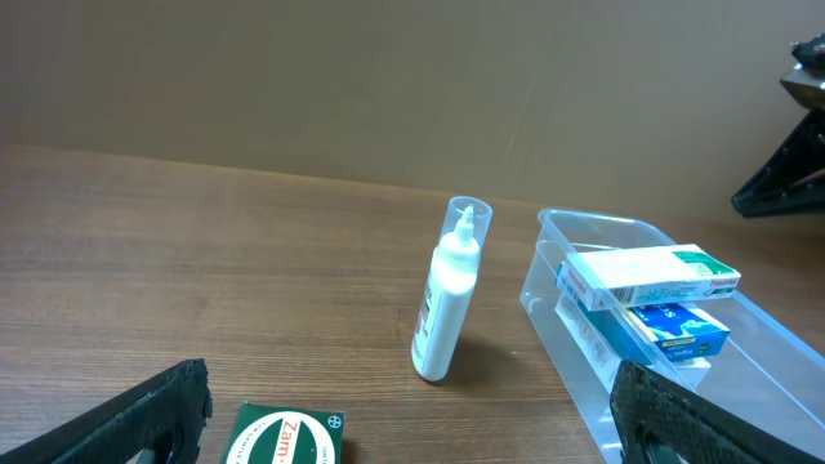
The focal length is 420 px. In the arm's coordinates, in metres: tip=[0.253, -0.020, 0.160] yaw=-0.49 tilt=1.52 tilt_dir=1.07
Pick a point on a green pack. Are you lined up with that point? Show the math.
Green pack: pixel (286, 437)
Going straight down, the gripper lands: below the picture
Gap right in the picture ≈ -0.052 m
Gap up in the picture ≈ 0.078 m
Picture right, in the arm's axes = (cos(yaw), sin(yaw)) = (cos(-0.49), sin(-0.49)) = (0.882, -0.471)
Picture up, in the arm's axes = (-sin(yaw), cos(yaw)) = (0.471, 0.882)
Move = gap right · picture right + gap up · picture up = -0.052 · (0.882, -0.471) + 0.078 · (0.471, 0.882) = (-0.009, 0.093) m
Target = tip + move = (0.253, -0.020) + (-0.009, 0.093) = (0.244, 0.073) m
Length of the move = √((-0.009)² + 0.093²) = 0.093 m
Lined up (within 0.02 m)? 0.093 ≥ 0.02, so no
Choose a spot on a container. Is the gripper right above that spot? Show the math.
Container: pixel (566, 328)
Going straight down, the gripper lands: below the picture
Gap right in the picture ≈ 0.146 m
Gap up in the picture ≈ 0.198 m
Picture right, in the arm's axes = (cos(yaw), sin(yaw)) = (cos(-0.49), sin(-0.49)) = (0.882, -0.471)
Picture up, in the arm's axes = (-sin(yaw), cos(yaw)) = (0.471, 0.882)
Move = gap right · picture right + gap up · picture up = 0.146 · (0.882, -0.471) + 0.198 · (0.471, 0.882) = (0.222, 0.106) m
Target = tip + move = (0.253, -0.020) + (0.222, 0.106) = (0.475, 0.086) m
Length of the move = √(0.222² + 0.106²) = 0.246 m
Lined up (within 0.02 m)? 0.246 ≥ 0.02, so no
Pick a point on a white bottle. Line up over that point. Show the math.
White bottle: pixel (444, 303)
Going straight down, the gripper lands: below the picture
Gap right in the picture ≈ 0.032 m
Gap up in the picture ≈ 0.152 m
Picture right, in the arm's axes = (cos(yaw), sin(yaw)) = (cos(-0.49), sin(-0.49)) = (0.882, -0.471)
Picture up, in the arm's axes = (-sin(yaw), cos(yaw)) = (0.471, 0.882)
Move = gap right · picture right + gap up · picture up = 0.032 · (0.882, -0.471) + 0.152 · (0.471, 0.882) = (0.100, 0.119) m
Target = tip + move = (0.253, -0.020) + (0.100, 0.119) = (0.353, 0.099) m
Length of the move = √(0.100² + 0.119²) = 0.155 m
Lined up to begin with (within 0.02 m)? 0.155 ≥ 0.02, so no
